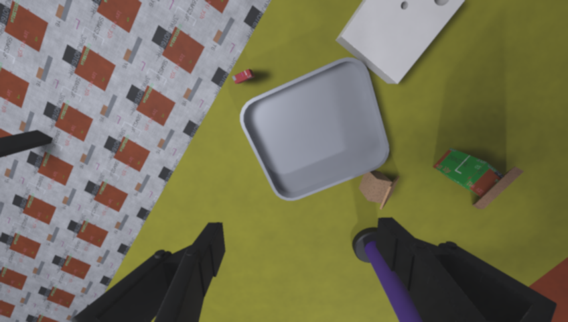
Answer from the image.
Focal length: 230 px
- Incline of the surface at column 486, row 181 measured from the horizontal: 0°
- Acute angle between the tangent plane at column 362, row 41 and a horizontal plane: 0°
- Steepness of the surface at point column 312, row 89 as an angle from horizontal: 0°
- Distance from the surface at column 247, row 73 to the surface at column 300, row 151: 18.1 cm
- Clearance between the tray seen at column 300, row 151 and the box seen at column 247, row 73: 3.2 cm
